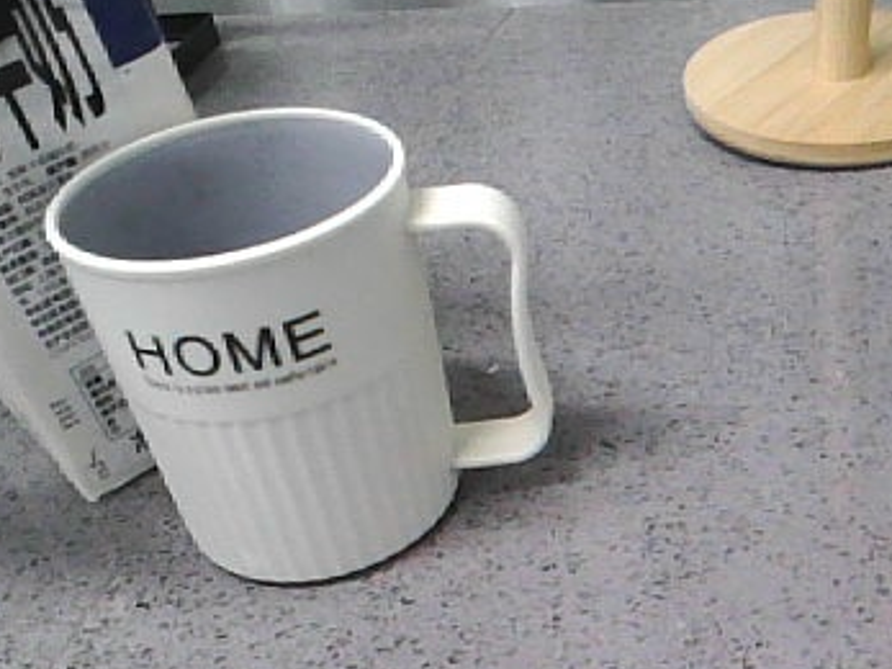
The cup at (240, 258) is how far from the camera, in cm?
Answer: Approx. 26.8 cm
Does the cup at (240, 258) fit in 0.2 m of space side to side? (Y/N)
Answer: Y
